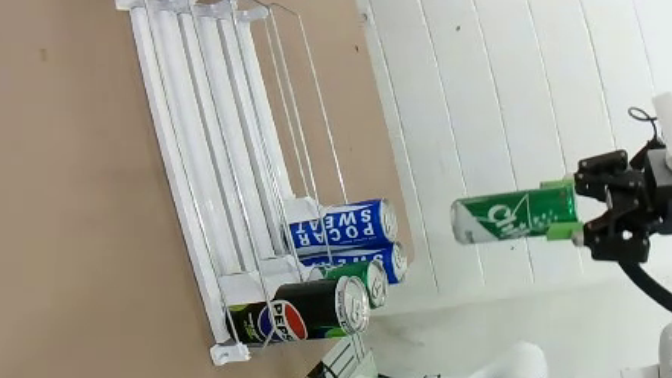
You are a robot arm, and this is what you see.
1. Which way should the gripper drift, right or left, to steer clear of the green can seen at (538, 212)? Answer in JSON.
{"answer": "left"}
2. Reading across the image the way English is read, which one comes earlier, the black can seen at (319, 308) or the green can seen at (538, 212)? Answer in JSON.
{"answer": "the black can"}
3. Which of the black can seen at (319, 308) or the green can seen at (538, 212) survives longer if the picture is cropped upward from its bottom? Answer in JSON.
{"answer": "the green can"}
